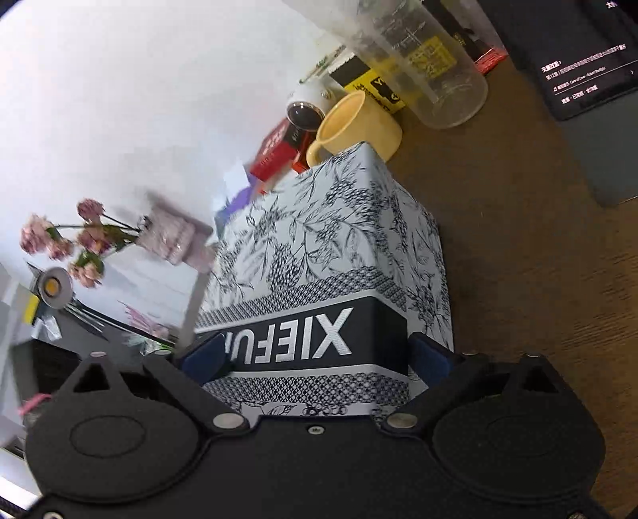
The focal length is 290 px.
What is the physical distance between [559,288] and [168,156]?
0.706 m

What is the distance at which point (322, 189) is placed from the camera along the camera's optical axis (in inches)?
7.17

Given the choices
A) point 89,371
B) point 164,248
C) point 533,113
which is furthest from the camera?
point 164,248

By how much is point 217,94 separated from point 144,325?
78.16 inches

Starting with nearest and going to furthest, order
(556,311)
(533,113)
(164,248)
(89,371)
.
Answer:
(89,371), (556,311), (533,113), (164,248)

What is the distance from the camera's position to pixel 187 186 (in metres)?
0.668

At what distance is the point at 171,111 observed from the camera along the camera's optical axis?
0.481 meters

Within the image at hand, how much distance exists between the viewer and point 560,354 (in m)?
0.123

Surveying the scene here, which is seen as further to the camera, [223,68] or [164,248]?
[164,248]

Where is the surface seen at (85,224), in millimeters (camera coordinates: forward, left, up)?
(557, 556, 90)

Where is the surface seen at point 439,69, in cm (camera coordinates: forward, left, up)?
(22.8, -12.2, 18.8)

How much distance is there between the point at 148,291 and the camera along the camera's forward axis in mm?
1349

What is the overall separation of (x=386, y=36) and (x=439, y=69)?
2.41 inches

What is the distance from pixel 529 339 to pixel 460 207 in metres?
0.130

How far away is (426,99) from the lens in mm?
262

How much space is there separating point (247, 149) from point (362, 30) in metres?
0.391

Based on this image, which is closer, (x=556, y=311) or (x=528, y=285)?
(x=556, y=311)

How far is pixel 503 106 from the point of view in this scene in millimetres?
224

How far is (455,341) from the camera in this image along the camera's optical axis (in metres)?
0.189

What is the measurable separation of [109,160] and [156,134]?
20.3 centimetres

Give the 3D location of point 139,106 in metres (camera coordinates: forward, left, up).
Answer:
(0.466, 0.357, 0.316)

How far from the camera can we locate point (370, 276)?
0.136 metres

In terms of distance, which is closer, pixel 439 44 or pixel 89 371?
pixel 89 371
